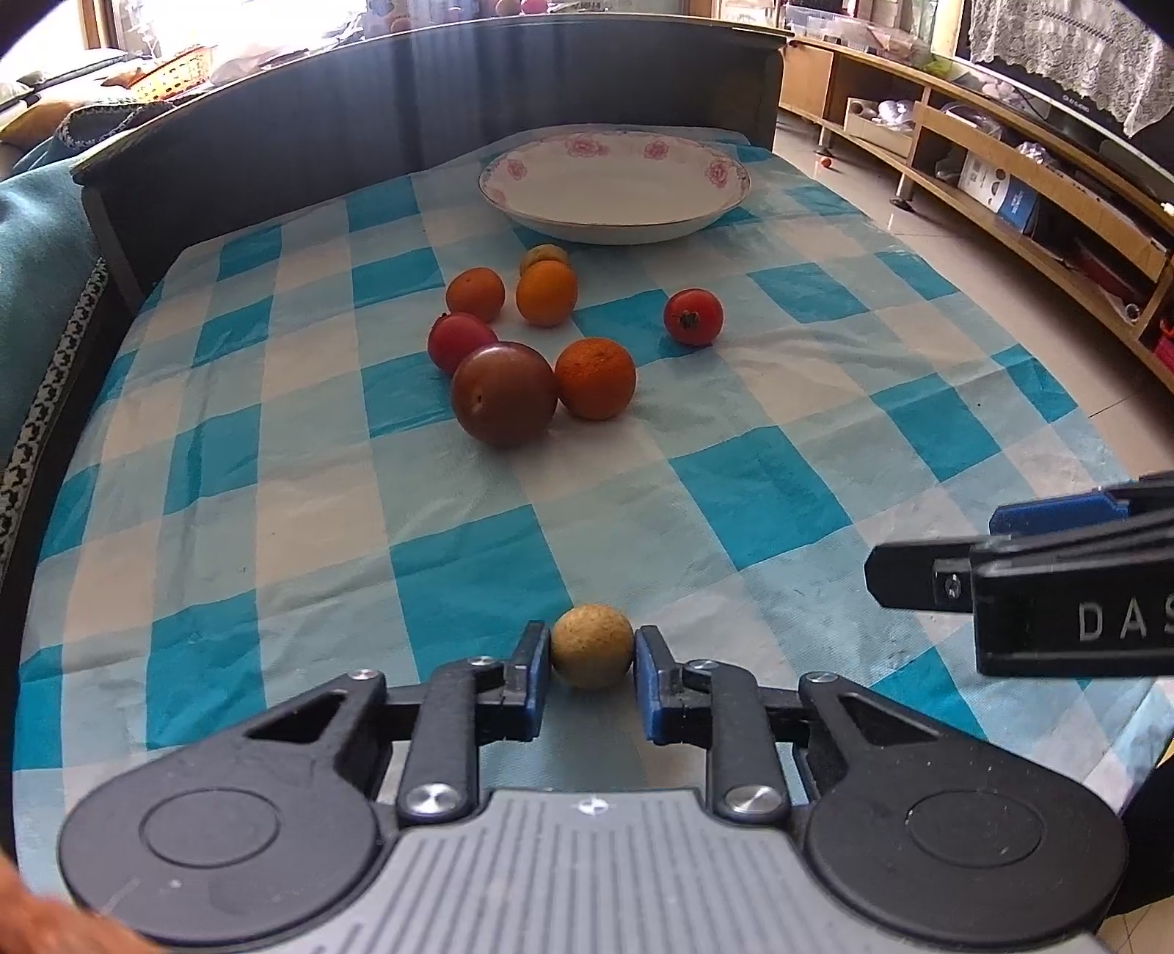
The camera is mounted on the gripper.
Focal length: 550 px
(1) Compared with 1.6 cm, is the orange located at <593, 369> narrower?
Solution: No
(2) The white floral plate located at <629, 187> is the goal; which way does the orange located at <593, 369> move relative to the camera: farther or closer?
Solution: Farther
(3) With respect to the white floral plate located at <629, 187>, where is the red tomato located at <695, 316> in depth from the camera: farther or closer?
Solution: Closer
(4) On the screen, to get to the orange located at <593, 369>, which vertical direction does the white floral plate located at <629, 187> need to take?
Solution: Down
